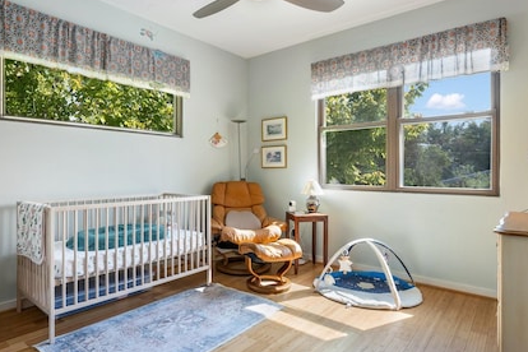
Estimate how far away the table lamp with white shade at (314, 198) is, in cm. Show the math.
Edges: (311, 179), (316, 212)
Physical size ≈ 37.9 cm
Apparent size = √((316 − 311)² + (212 − 179)²) = 33 px
Focal length ≈ 320 px
Distance from the camera = focal length × physical size / apparent size = 320 × 37.9 / 33 = 367.5 cm
